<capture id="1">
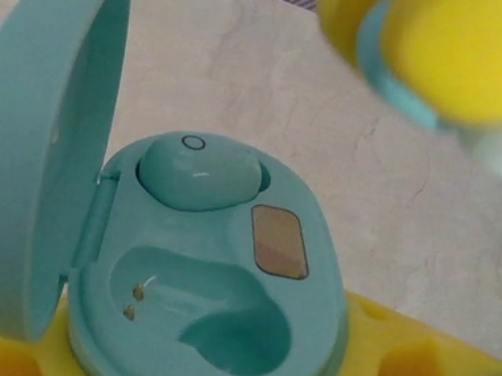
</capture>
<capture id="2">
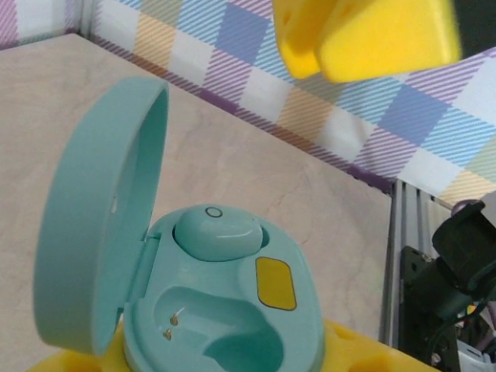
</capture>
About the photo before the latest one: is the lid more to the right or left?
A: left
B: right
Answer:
A: left
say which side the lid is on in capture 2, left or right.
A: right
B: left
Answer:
B: left
